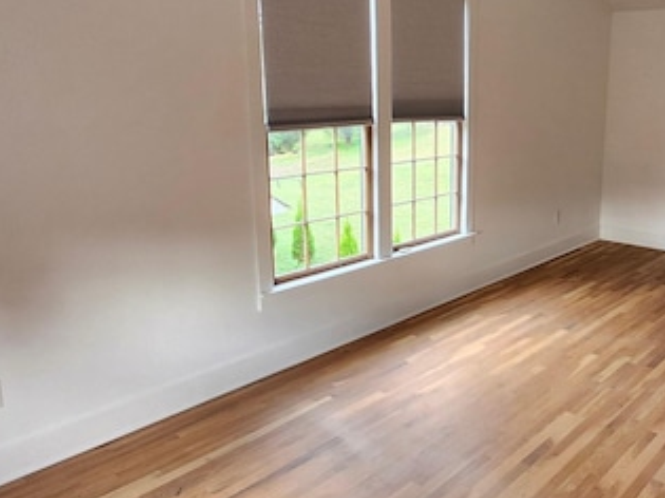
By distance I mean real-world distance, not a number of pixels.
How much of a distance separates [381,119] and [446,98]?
71 centimetres

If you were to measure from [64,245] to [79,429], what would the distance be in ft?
2.65

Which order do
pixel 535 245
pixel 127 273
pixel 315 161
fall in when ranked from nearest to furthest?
1. pixel 127 273
2. pixel 315 161
3. pixel 535 245

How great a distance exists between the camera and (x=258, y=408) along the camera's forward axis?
348 centimetres

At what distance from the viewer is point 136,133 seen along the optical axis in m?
3.18

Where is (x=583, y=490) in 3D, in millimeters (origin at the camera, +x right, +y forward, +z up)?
(998, 2549, -963)

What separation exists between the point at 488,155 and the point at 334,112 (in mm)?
1620

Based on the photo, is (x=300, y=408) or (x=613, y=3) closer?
(x=300, y=408)

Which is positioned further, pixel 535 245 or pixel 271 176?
pixel 535 245

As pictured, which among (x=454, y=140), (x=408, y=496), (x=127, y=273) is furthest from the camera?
(x=454, y=140)

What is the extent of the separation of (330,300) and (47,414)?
1606 millimetres

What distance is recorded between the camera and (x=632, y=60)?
20.6 ft

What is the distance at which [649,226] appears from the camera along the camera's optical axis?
6.41 meters

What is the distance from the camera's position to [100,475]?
9.75ft

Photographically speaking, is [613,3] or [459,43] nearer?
[459,43]

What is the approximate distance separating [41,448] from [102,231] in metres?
0.94

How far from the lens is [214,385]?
362cm

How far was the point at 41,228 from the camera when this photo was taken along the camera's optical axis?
116 inches

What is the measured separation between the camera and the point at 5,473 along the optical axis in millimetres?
2967

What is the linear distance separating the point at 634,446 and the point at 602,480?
13.5 inches

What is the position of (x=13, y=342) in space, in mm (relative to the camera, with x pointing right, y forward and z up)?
(-1228, 2949, -383)

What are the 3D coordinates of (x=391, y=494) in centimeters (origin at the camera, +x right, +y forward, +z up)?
(24, 265, -97)

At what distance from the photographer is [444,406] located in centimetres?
337
